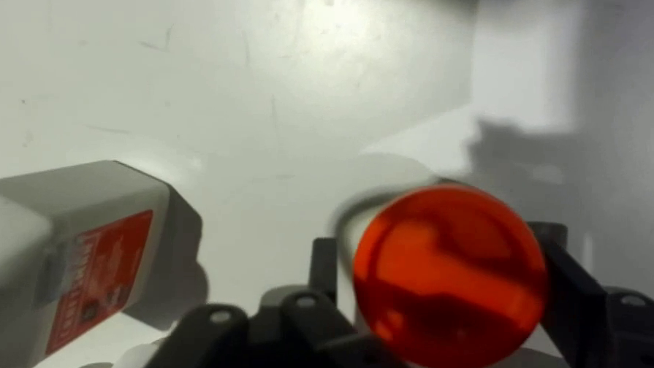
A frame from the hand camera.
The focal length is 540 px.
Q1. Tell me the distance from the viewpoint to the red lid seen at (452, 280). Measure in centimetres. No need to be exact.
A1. 14 cm

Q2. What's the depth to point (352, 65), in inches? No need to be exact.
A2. 8 in

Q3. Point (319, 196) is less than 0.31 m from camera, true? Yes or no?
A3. yes

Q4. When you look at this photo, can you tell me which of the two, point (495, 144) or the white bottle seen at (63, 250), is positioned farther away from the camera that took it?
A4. point (495, 144)

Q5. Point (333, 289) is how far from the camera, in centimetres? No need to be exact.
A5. 13 cm

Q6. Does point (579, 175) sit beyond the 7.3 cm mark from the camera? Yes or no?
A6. yes

